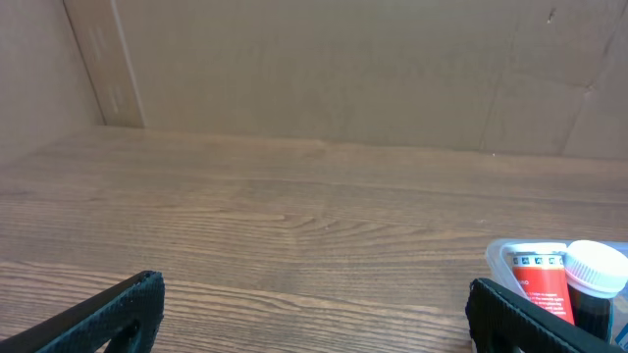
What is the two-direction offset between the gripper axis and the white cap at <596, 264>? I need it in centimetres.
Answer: 16.9cm right, 5.8cm down.
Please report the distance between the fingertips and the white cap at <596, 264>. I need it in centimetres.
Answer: About 19.4cm.
